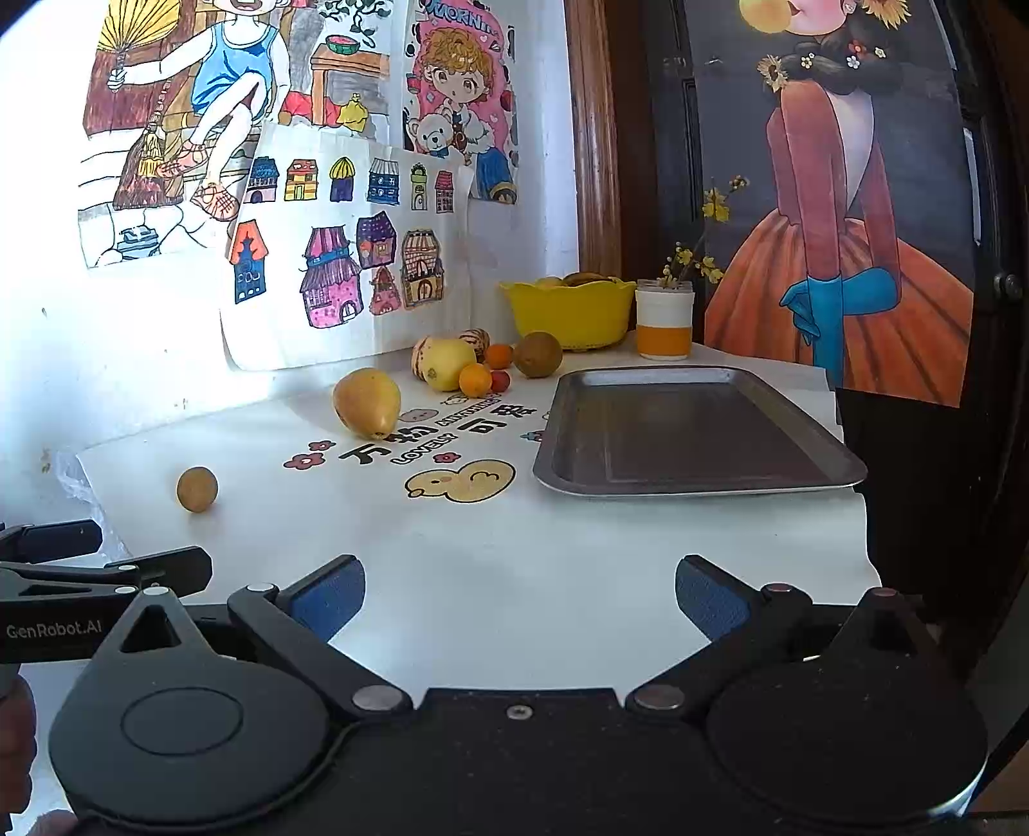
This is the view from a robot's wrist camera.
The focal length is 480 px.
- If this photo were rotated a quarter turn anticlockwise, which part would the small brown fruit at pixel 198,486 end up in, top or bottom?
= bottom
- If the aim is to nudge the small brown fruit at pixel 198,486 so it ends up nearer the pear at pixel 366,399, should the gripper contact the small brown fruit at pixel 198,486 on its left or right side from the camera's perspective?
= left
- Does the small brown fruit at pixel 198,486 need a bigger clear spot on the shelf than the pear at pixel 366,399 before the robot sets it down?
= no
